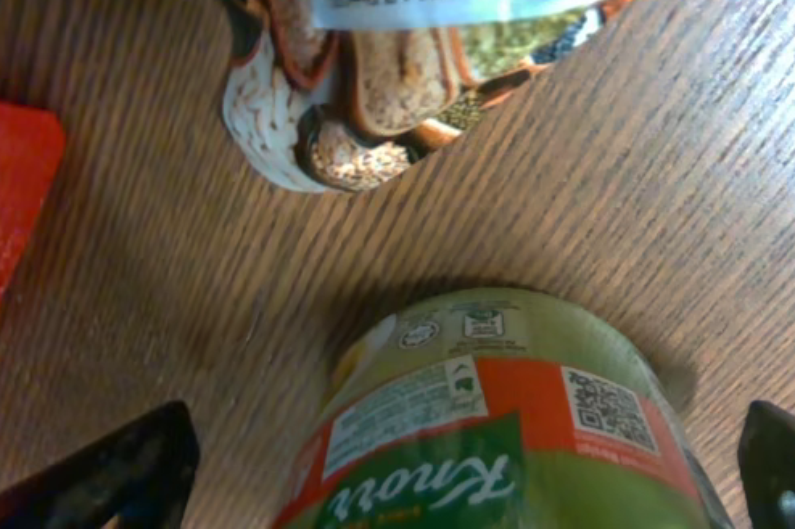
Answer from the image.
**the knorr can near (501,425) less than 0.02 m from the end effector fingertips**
Nope

